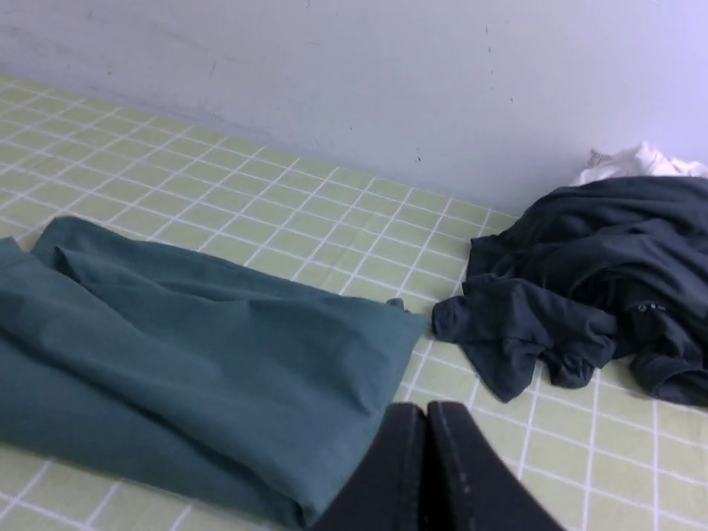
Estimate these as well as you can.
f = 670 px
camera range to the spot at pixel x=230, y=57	0.790 m
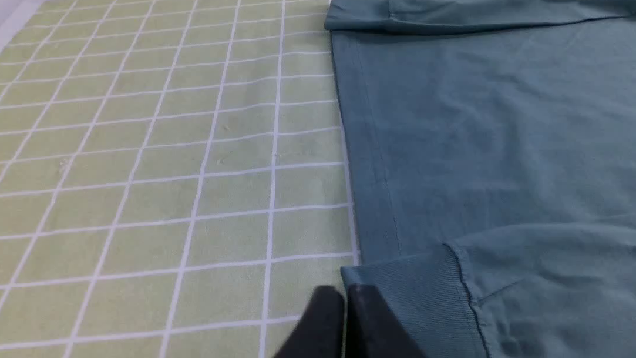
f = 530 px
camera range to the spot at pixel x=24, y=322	0.273 m
